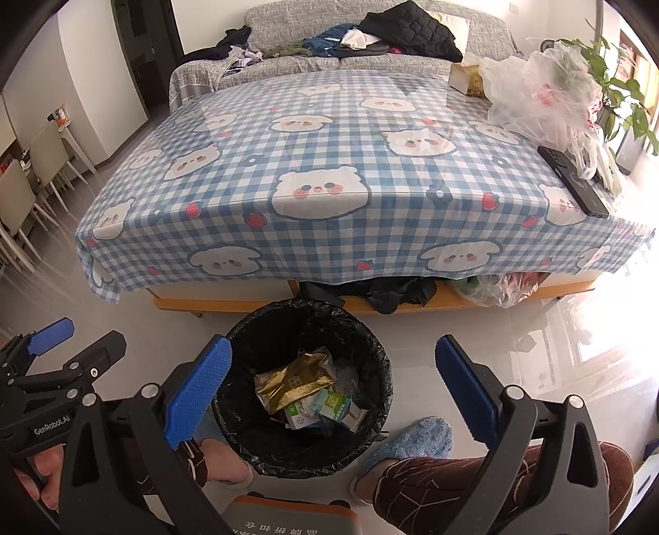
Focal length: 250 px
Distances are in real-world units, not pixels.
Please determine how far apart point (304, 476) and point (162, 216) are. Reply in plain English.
Just about 38.7 centimeters.
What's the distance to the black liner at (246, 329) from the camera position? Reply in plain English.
I'd estimate 39.5 centimeters.
